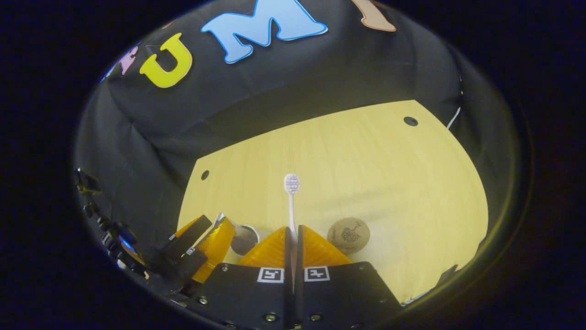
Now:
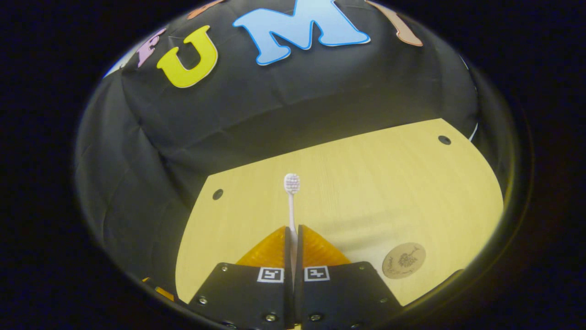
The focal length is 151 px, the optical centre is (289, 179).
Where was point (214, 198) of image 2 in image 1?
[202, 178]
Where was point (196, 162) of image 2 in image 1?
[184, 148]
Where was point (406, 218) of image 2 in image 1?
[351, 193]
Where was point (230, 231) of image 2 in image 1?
[214, 205]
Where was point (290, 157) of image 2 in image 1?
[263, 138]
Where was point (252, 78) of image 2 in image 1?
[223, 75]
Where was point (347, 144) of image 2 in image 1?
[312, 125]
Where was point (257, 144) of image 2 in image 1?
[234, 128]
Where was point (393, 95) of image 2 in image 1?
[358, 78]
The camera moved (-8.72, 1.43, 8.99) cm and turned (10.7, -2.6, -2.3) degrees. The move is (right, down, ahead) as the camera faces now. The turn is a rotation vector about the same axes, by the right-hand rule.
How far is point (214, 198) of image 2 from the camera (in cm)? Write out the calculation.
Same point in image 1: (202, 178)
Lens distortion: too large to triangulate
Estimated depth ≈ 56.7 cm
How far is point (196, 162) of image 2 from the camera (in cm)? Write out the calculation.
Same point in image 1: (184, 148)
Lens distortion: too large to triangulate
Estimated depth ≈ 69.5 cm
